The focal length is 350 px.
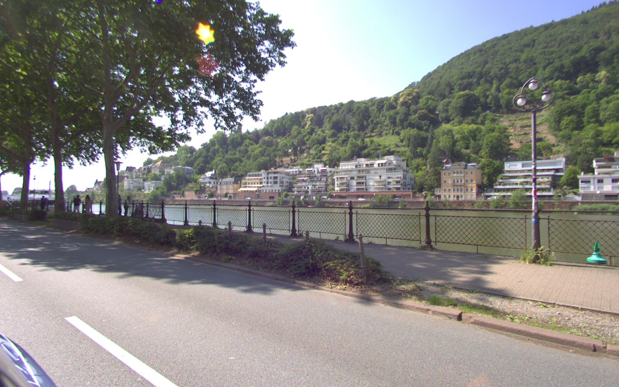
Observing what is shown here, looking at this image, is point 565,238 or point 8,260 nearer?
point 565,238

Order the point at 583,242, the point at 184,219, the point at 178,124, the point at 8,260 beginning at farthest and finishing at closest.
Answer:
the point at 178,124 > the point at 184,219 > the point at 8,260 > the point at 583,242

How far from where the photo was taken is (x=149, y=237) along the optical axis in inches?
440

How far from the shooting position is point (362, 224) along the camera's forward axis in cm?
1083

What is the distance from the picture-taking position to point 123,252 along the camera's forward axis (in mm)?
10055

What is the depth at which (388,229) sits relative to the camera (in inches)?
415

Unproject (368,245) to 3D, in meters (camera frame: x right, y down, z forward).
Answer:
(1.77, 1.53, 10.64)

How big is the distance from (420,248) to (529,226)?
2.61 meters

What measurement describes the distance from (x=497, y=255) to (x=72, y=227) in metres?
17.8

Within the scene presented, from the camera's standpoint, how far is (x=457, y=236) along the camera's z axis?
358 inches

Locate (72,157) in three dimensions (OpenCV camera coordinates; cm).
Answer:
(-3292, -491, 4724)

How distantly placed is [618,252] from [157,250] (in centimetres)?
1119

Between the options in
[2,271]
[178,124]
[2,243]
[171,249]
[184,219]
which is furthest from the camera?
[178,124]

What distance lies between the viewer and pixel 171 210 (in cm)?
1856

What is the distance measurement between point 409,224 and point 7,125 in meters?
41.8

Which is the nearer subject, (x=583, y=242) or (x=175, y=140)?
(x=583, y=242)

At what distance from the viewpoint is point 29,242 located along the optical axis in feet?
39.1

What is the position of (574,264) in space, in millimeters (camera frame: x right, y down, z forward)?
(5451, 1418, 7336)

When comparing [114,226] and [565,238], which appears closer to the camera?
[565,238]

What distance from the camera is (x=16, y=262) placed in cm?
793

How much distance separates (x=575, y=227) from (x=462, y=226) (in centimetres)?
228

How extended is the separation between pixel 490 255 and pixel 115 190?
720 inches

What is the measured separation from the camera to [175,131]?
92.3 ft
